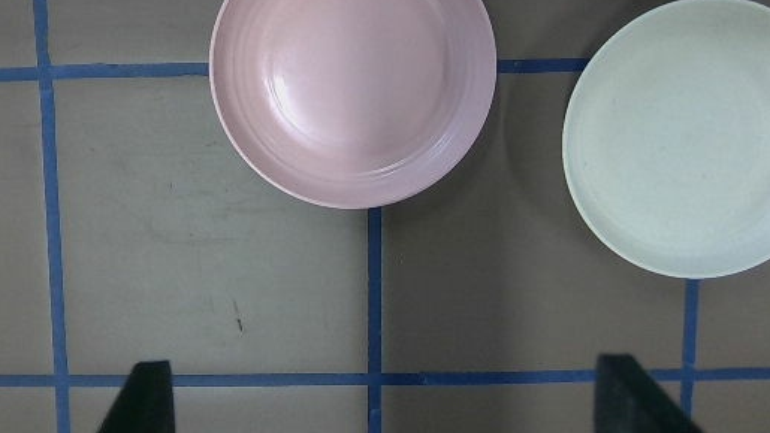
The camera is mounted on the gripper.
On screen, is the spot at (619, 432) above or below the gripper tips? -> below
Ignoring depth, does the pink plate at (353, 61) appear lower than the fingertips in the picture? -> no
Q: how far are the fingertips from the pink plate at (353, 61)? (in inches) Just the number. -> 14.3
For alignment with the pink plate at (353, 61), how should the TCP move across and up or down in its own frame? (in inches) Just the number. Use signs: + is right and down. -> 0.3, -2.6
